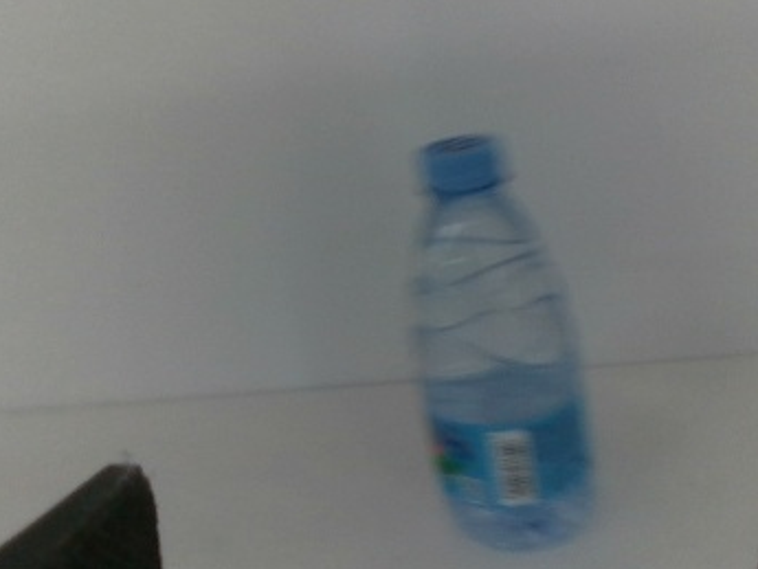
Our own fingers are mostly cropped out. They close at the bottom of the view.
(1) So if I just push forward from here, do I pass within 40 millimetres of the bottle?
Solution: Nope.
(2) Checking: how far is the bottle from my camera right now? Reply in plain English.
Solution: The estimated depth of the bottle from the camera is 379 millimetres.
